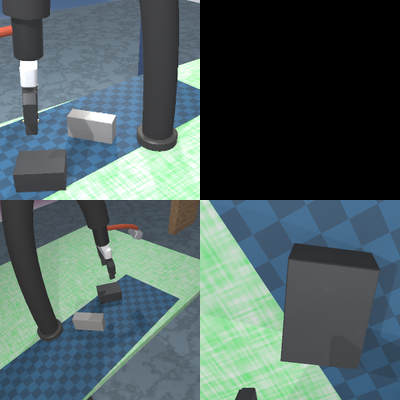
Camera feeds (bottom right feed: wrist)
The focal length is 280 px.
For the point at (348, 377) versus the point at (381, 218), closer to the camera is the point at (381, 218).
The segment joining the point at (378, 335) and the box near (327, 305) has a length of 8.7cm.
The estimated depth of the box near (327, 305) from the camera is 21.0cm.
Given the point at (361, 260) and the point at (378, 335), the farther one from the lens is the point at (378, 335).
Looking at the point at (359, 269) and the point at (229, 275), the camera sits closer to the point at (359, 269).
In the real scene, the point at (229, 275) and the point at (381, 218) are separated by 14.0cm, point to point.
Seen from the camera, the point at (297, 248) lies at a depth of 22.2cm.
